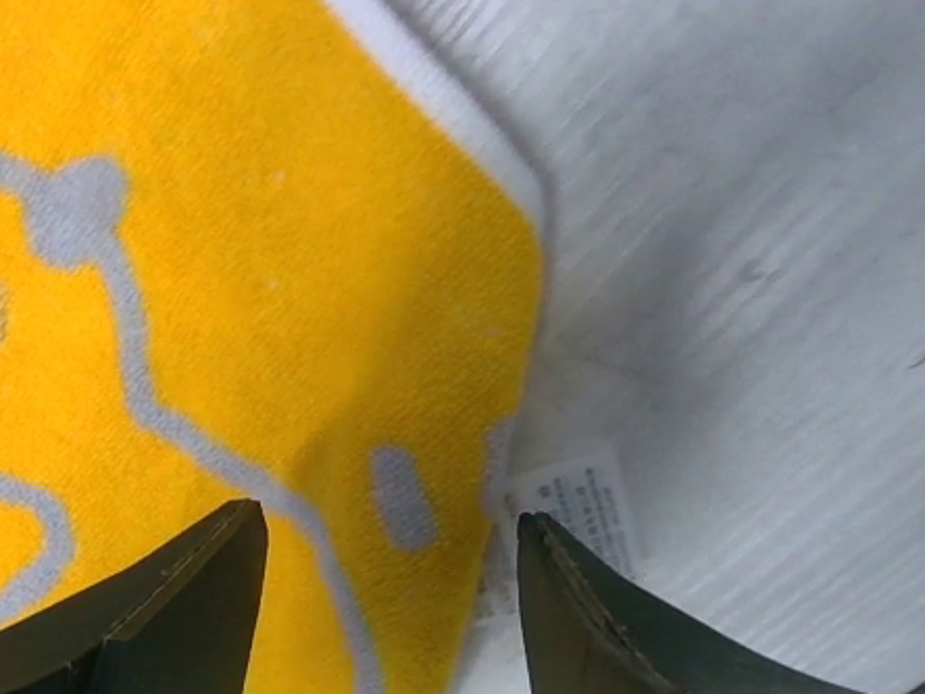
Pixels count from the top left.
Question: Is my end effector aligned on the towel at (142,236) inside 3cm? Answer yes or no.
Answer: No.

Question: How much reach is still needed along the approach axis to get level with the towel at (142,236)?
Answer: Approximately 5.0cm.

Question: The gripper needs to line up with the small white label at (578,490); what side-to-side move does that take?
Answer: Close to 3.8cm to the right.

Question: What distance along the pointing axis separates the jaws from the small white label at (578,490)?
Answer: That'd be 1.5cm.

